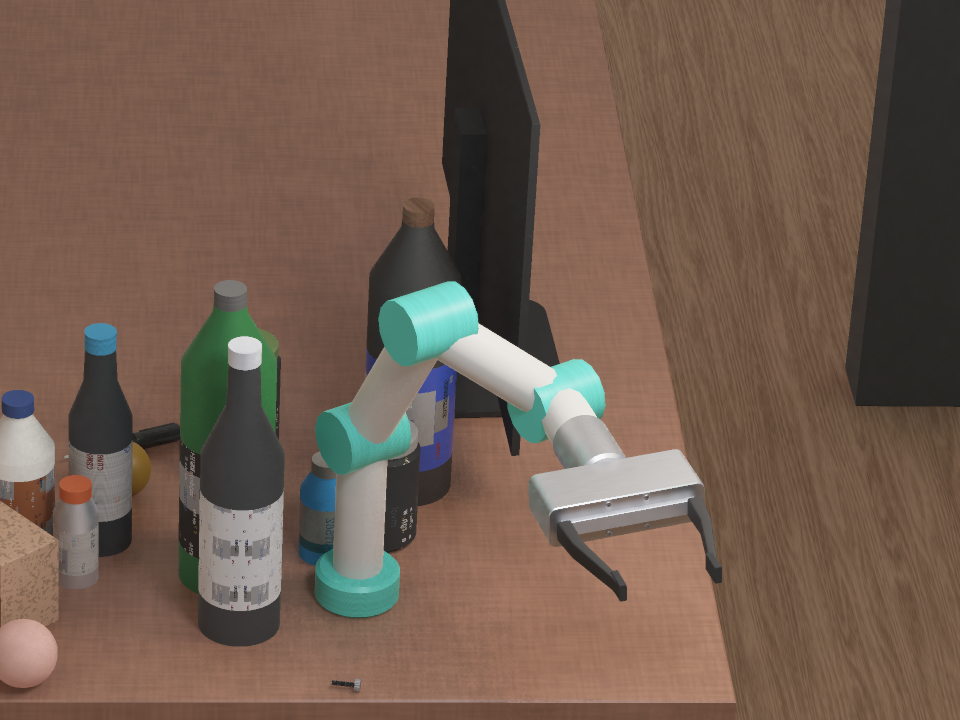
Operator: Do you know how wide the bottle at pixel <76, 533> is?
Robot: 0.04 metres
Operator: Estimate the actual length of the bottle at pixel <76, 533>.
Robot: 0.11 metres
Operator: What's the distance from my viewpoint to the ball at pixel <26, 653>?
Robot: 3.66 metres
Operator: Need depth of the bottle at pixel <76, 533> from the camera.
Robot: 3.81 metres
